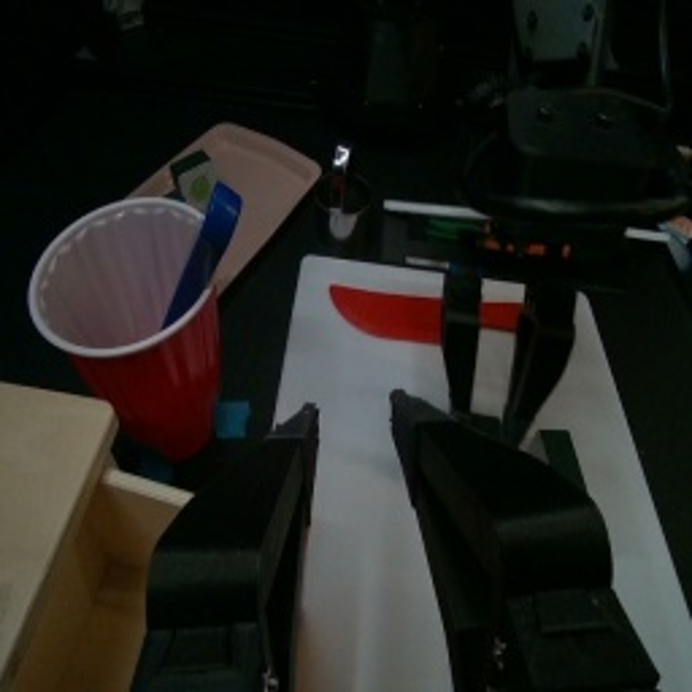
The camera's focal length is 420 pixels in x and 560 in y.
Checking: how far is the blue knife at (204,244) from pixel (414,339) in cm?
18.2
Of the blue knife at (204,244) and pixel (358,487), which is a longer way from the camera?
pixel (358,487)
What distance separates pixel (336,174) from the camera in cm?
33.7
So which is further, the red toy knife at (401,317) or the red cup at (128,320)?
red toy knife
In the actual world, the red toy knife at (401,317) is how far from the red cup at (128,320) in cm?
19.3
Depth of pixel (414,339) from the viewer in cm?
31.9
